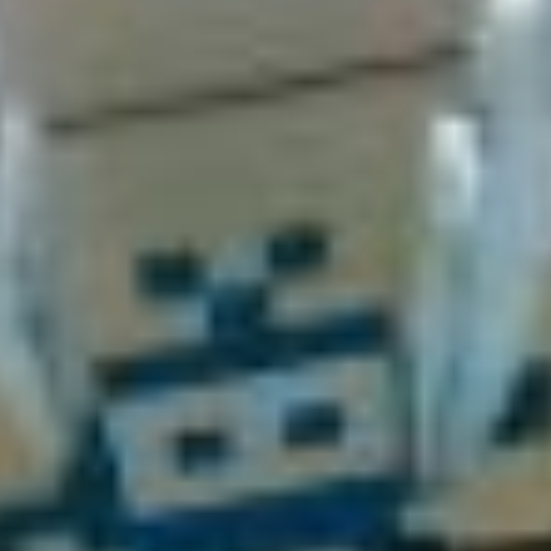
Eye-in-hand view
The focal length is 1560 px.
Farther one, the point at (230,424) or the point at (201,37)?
The point at (230,424)
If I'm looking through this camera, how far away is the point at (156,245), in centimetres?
About 19.8 centimetres
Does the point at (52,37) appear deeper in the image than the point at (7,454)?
No
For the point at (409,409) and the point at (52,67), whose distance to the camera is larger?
The point at (409,409)
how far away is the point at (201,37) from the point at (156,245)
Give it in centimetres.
About 3.1 centimetres
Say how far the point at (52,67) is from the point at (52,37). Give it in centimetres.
About 0.4 centimetres
